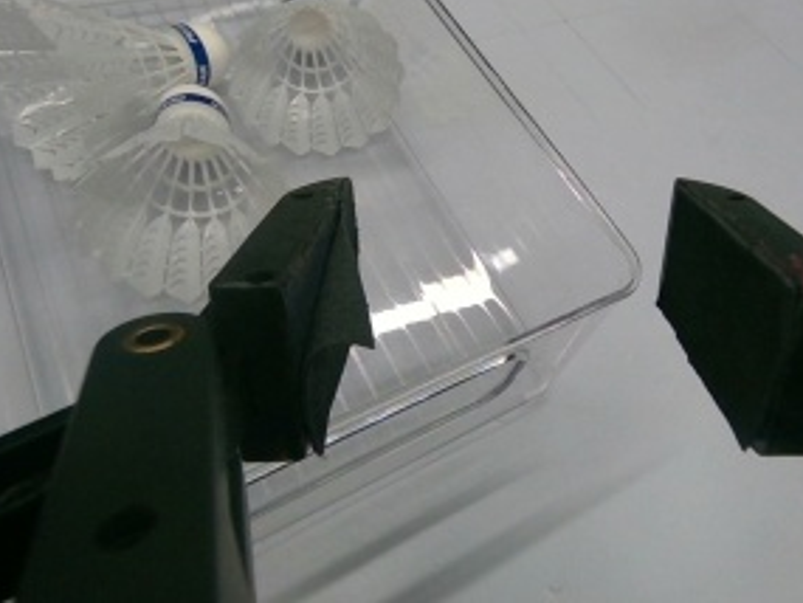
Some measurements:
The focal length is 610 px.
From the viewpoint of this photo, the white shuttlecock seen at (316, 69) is 10 inches away.
